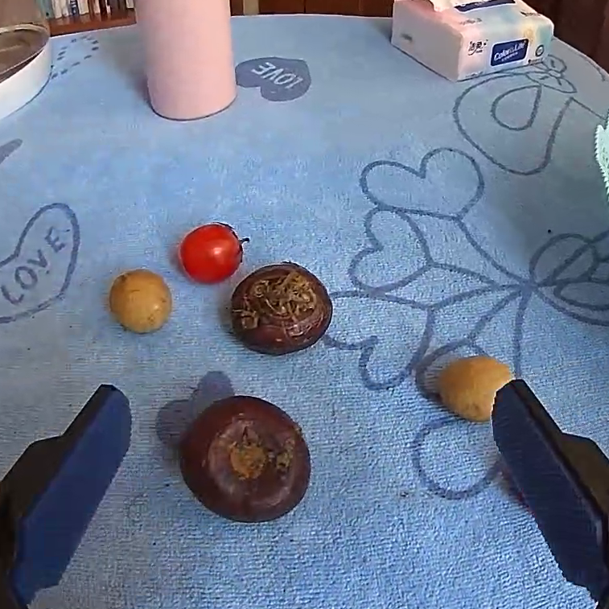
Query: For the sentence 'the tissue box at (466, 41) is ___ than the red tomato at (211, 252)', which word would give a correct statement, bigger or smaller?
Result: Bigger
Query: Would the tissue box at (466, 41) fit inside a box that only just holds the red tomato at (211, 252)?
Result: No
